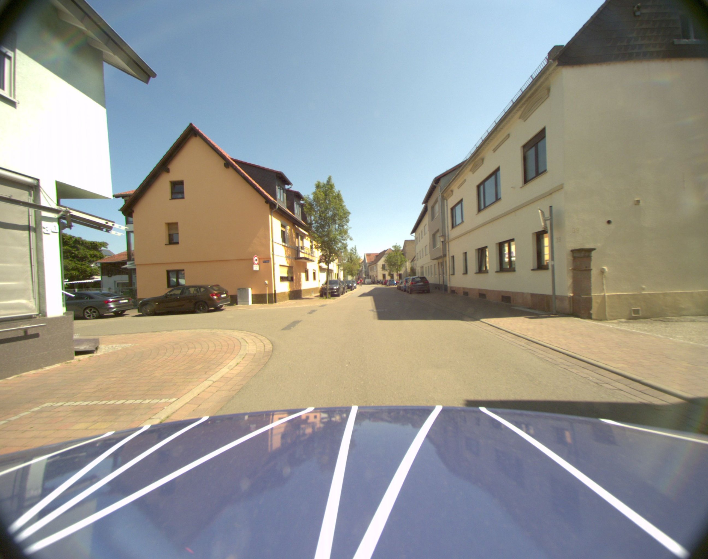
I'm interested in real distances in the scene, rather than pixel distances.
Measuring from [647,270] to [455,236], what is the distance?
11065 mm

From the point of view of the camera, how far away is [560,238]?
8270mm

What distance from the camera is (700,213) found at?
7.77m

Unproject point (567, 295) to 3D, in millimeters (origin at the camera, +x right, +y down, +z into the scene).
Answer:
(6935, 431, 8121)

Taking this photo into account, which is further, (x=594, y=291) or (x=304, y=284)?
(x=304, y=284)

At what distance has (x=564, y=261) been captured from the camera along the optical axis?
26.8 feet

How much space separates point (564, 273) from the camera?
820 centimetres

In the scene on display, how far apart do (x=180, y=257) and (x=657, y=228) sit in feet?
74.4

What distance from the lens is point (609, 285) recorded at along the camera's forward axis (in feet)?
25.9

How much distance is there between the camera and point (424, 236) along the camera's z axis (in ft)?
114

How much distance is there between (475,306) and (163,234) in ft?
62.4

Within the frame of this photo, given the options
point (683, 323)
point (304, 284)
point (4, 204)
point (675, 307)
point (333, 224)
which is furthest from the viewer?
point (304, 284)

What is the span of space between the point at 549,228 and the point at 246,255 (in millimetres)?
15593

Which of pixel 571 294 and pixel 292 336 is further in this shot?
pixel 571 294

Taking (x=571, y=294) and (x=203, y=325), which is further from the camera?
(x=203, y=325)

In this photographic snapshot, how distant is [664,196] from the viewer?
779 centimetres

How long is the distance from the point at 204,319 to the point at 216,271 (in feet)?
19.5

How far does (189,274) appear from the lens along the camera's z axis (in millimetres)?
16415

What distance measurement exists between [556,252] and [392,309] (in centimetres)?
588

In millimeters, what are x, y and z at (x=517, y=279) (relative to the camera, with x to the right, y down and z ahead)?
(7132, -105, 10961)

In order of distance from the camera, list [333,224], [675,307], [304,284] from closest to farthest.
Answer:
[675,307], [333,224], [304,284]

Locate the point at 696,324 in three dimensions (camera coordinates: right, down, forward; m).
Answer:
(7.14, 0.88, 5.21)

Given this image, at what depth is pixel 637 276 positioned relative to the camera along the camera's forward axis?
7894mm
